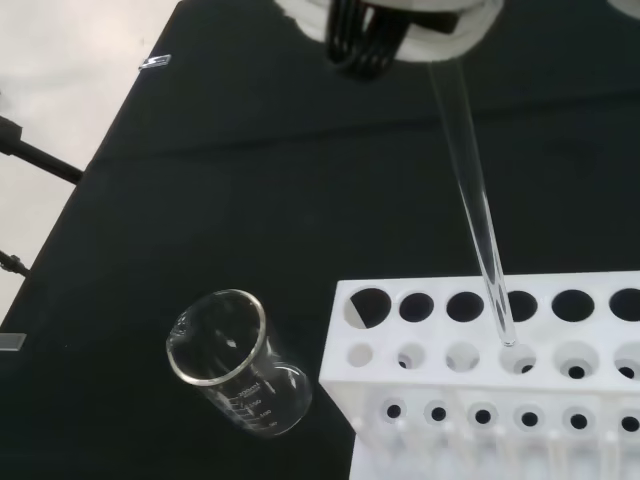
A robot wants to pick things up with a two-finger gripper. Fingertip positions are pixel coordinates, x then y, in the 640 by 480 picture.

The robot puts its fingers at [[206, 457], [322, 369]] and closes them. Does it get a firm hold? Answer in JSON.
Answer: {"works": false, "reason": "slips"}

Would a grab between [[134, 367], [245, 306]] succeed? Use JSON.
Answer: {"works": false, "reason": "finger_hits_object"}

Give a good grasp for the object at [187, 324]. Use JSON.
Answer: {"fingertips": [[184, 403], [284, 308]]}

